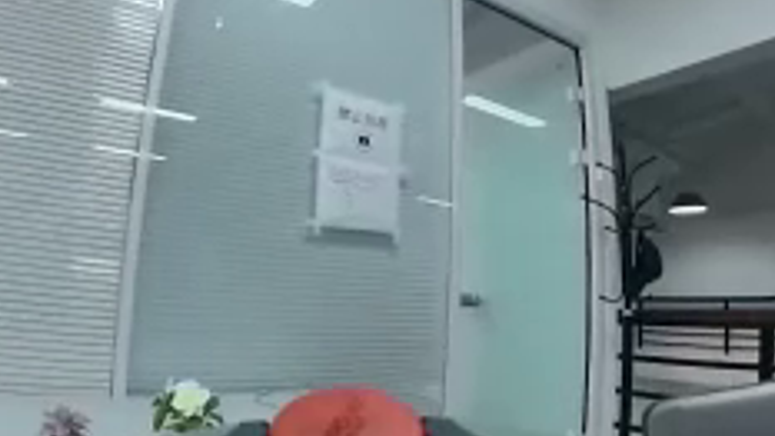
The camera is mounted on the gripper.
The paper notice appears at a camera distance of 5 ft.
